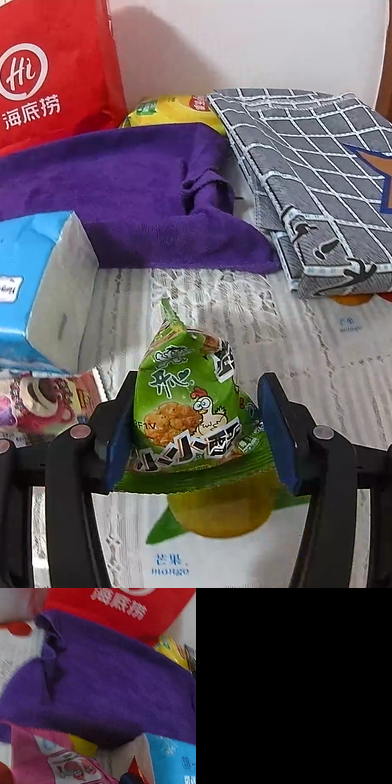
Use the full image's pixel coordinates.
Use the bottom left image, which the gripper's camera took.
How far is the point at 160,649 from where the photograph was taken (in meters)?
0.369

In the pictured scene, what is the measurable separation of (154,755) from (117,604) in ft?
0.804

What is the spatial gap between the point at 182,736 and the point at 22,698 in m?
0.251

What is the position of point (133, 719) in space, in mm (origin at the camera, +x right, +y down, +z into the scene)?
(47, 42, 227)

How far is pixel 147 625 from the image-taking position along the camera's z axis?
0.314 metres

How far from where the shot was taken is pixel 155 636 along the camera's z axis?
13.21 inches

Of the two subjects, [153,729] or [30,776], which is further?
[153,729]

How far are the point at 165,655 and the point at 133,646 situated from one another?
92 mm

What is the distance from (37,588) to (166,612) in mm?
233

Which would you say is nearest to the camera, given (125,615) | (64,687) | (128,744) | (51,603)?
(128,744)

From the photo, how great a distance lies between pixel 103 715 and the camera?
8.06 inches

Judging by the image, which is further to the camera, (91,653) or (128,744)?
(91,653)

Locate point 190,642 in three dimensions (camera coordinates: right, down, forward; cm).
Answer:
(30.3, -15.2, 50.8)

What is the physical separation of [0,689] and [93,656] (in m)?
0.155

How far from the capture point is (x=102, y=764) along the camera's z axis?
0.166 metres

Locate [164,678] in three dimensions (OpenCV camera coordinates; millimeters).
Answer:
(140, -21, 353)

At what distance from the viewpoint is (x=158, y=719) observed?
0.257 meters

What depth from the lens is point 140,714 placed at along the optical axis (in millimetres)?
242

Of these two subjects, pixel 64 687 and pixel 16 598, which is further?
pixel 16 598

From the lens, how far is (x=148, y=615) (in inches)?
11.79

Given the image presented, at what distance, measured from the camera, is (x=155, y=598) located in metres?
0.276

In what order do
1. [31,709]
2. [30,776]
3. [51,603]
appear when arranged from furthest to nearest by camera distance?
[51,603] → [31,709] → [30,776]

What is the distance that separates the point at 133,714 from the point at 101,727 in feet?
0.311
